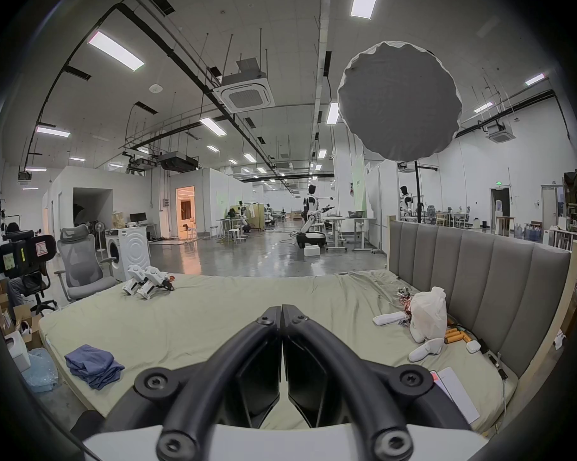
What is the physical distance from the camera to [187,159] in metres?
6.210

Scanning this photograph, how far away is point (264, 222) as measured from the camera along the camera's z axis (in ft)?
23.915

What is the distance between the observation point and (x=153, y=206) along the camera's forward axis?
244.80 inches

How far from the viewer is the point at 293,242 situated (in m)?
5.231

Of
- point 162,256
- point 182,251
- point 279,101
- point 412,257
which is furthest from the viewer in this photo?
point 279,101

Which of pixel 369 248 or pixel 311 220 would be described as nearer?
pixel 369 248

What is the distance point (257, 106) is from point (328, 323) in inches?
160.62

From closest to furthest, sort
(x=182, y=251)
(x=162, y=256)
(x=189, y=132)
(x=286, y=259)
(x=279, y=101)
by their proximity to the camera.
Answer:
(x=286, y=259) → (x=162, y=256) → (x=182, y=251) → (x=279, y=101) → (x=189, y=132)

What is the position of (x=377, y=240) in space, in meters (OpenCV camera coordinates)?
(1.923, 0.223, 3.579)

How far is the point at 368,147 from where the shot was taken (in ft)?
3.713

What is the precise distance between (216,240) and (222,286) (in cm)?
562.8

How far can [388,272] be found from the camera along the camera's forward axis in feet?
3.524

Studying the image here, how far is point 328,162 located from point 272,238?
4.098 meters

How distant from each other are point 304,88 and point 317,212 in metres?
4.284

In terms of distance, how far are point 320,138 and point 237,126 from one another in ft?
11.870

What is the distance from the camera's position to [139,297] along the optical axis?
2.621ft

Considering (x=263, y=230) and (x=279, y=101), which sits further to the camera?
(x=263, y=230)

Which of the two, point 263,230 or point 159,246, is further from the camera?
point 263,230

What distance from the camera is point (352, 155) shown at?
18.727 ft

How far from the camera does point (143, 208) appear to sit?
5956mm

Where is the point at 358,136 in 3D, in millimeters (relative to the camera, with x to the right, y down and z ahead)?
(503, -670, 1107)

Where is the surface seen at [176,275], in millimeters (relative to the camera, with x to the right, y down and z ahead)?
(-896, 362, 1240)

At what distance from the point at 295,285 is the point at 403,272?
66.4cm
